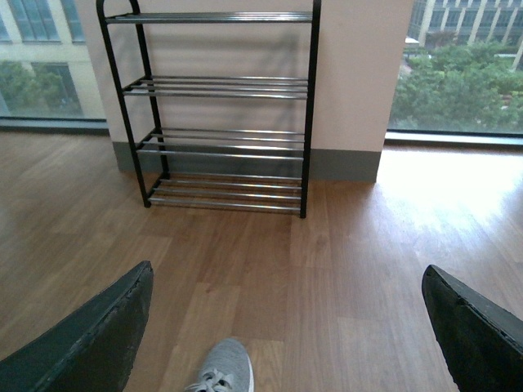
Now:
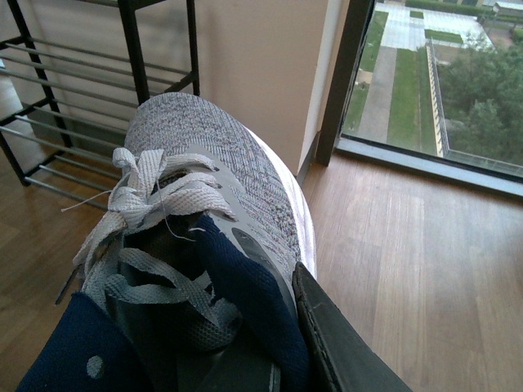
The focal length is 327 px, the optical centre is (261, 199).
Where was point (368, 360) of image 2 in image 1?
on the gripper
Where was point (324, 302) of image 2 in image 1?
on the gripper
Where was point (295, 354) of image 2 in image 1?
on the gripper
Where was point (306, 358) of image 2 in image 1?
on the gripper
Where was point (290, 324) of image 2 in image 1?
on the gripper
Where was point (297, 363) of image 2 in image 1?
on the gripper
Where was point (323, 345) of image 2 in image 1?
on the gripper
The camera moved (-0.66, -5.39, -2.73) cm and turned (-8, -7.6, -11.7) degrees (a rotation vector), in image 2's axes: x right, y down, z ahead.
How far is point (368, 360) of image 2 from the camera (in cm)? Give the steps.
In image 1: it moves with the camera, so can't triangulate
Depth by eye ≈ 6.2 cm
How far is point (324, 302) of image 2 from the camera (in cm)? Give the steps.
In image 1: it moves with the camera, so can't triangulate
Depth by eye ≈ 7.7 cm
